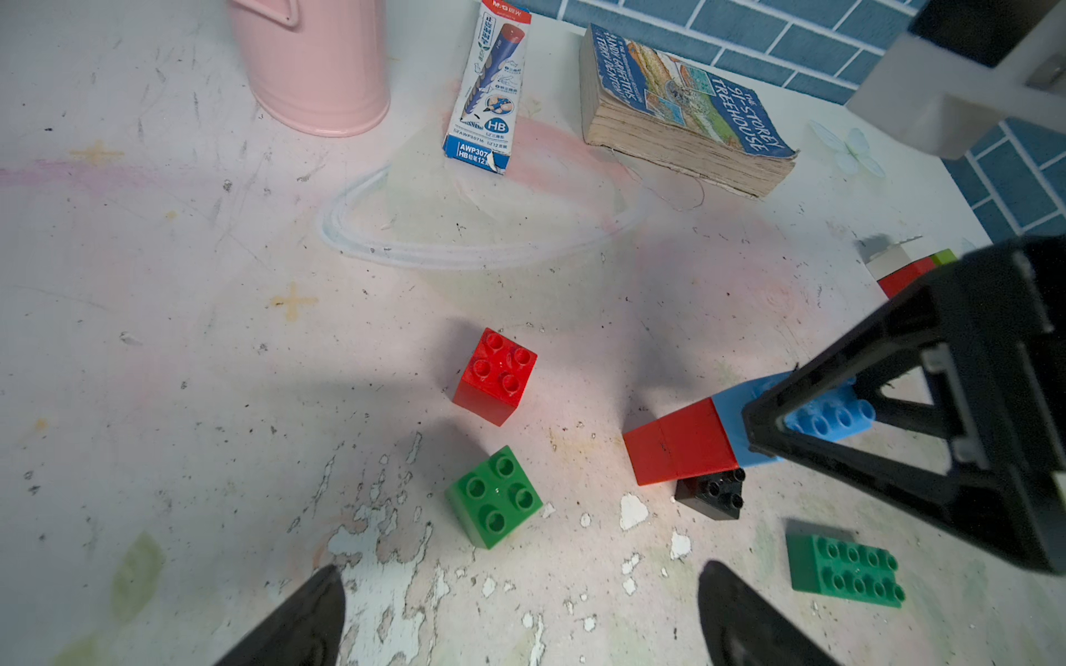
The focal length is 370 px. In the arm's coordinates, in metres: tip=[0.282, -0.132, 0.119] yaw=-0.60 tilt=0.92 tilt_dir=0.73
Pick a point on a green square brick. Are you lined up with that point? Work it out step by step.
Green square brick: at (494, 498)
Going straight down, the gripper lands at: (455, 550)
Offset right in the image ≈ 0.011 m
Offset up in the image ≈ 0.022 m
Image right, in the arm's axes = (cos(yaw), sin(yaw)) = (cos(-0.60), sin(-0.60)) = (0.825, -0.565)
Image up, in the arm's axes = (-sin(yaw), cos(yaw)) = (0.565, 0.825)
Move = offset right · image right + offset up · image up = 0.011 · (0.825, -0.565) + 0.022 · (0.565, 0.825) = (0.022, 0.012) m
Target = tip + move = (0.282, -0.132) + (0.022, 0.012) = (0.304, -0.120) m
Length of the move = √(0.022² + 0.012²) = 0.025 m
Lined up (within 0.02 m)? 0.025 ≥ 0.02, so no
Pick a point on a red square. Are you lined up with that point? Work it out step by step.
Red square: at (494, 380)
Going straight down, the gripper lands at: (455, 550)
Offset right in the image ≈ 0.009 m
Offset up in the image ≈ 0.075 m
Image right, in the arm's axes = (cos(yaw), sin(yaw)) = (cos(-0.60), sin(-0.60)) = (0.825, -0.565)
Image up, in the arm's axes = (-sin(yaw), cos(yaw)) = (0.565, 0.825)
Move = offset right · image right + offset up · image up = 0.009 · (0.825, -0.565) + 0.075 · (0.565, 0.825) = (0.050, 0.057) m
Target = tip + move = (0.282, -0.132) + (0.050, 0.057) = (0.332, -0.075) m
Length of the move = √(0.050² + 0.057²) = 0.076 m
Lined up (within 0.02 m)? 0.076 ≥ 0.02, so no
